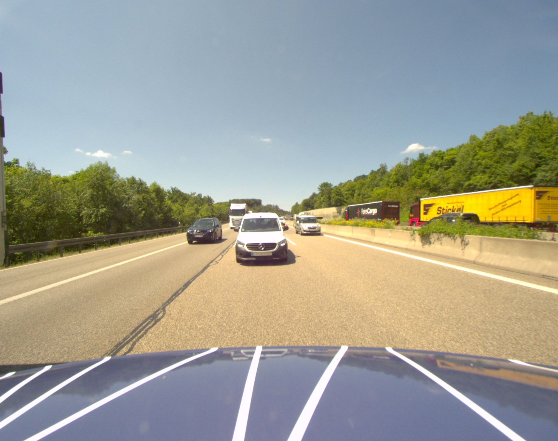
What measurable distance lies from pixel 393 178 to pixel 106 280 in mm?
84884

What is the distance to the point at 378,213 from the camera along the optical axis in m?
39.0

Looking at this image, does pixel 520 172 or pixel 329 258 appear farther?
pixel 520 172

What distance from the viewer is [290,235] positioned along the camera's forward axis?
24.3 m

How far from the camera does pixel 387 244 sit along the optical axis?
13143mm

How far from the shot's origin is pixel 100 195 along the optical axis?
80.7 ft

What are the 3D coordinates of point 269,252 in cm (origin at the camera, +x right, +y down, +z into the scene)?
(-34, 102, 809)

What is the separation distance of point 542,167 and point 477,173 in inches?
408

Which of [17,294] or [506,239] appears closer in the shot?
[17,294]

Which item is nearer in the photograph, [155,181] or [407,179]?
[155,181]

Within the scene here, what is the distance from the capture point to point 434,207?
32567 mm

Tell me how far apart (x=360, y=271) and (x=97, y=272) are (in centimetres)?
851

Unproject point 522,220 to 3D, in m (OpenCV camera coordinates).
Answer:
(19.63, 0.00, 22.22)

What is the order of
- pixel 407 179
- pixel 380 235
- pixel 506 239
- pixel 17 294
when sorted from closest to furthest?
pixel 17 294 → pixel 506 239 → pixel 380 235 → pixel 407 179

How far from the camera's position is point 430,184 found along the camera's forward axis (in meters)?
57.5

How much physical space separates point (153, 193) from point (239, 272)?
37366 mm

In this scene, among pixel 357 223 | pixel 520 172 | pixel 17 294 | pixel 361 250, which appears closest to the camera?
pixel 17 294

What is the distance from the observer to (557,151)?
102 feet

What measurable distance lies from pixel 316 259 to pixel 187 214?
148 ft

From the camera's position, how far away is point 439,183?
175 ft

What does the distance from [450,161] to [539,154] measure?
28005 millimetres

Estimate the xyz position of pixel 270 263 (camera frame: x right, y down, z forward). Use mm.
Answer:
(-369, 1582, 9362)

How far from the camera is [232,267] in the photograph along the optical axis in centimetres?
866
